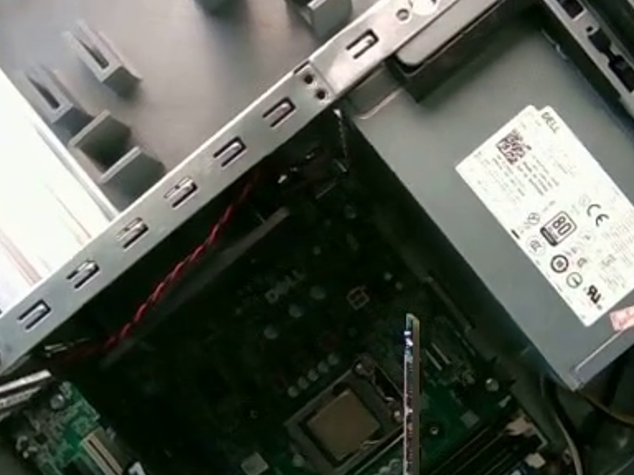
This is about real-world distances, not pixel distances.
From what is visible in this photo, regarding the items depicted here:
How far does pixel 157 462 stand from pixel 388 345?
0.464 ft

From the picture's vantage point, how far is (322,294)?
0.38m

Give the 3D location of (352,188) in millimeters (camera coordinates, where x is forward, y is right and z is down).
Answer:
(385, 21, -28)

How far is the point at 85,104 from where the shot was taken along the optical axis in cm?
40.8

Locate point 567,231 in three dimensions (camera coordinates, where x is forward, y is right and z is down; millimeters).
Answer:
(237, 93, -2)

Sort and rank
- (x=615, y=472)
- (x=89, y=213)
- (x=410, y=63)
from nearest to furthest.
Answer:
(x=410, y=63) < (x=615, y=472) < (x=89, y=213)

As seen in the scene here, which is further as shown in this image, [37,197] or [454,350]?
[37,197]

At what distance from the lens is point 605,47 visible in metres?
0.23

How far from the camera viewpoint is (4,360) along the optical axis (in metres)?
0.23

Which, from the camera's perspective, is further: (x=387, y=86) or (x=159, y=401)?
(x=159, y=401)

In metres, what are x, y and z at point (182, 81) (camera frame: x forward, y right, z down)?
(0.407, -0.080, -0.093)

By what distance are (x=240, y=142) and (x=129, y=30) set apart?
8.52 inches

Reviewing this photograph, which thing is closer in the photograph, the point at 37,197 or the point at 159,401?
the point at 159,401

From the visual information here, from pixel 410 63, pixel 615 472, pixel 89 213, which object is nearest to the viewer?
pixel 410 63

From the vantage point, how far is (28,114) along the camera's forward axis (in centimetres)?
41.6

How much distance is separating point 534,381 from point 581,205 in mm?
177

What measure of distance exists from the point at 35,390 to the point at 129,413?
0.07m

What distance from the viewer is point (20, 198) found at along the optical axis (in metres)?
0.41

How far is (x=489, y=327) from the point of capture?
383 mm

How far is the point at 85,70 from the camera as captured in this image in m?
0.41

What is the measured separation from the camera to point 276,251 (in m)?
0.39

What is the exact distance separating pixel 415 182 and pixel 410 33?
0.05 m

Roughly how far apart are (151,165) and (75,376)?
130 mm
